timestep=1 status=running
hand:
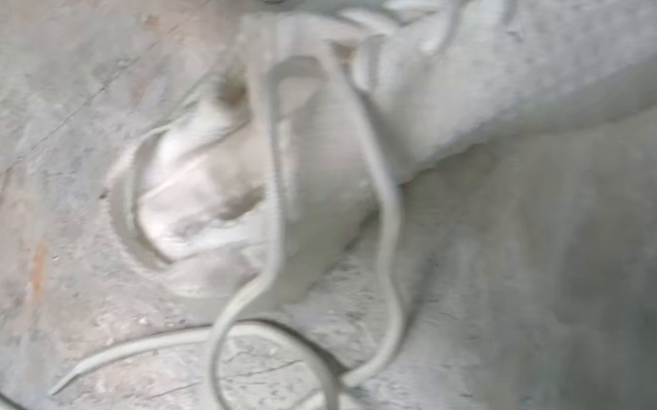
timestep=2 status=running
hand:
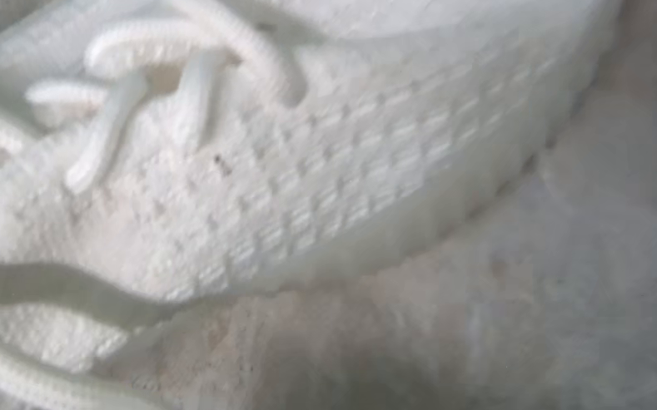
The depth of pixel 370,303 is 132 millimeters.
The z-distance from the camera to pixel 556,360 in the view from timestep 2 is 134 millimeters.
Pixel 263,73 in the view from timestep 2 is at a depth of 94 millimeters.
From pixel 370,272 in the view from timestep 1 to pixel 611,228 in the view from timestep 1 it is 73 millimeters.
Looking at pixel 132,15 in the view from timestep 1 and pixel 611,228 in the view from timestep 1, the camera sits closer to pixel 611,228 in the view from timestep 1.
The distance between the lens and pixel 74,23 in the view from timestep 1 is 260 millimeters.
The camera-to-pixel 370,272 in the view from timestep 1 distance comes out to 212 millimeters.
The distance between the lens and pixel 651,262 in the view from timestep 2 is 140 millimeters.
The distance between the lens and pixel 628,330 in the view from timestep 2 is 137 millimeters.
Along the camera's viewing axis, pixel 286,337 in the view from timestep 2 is 129 millimeters out.
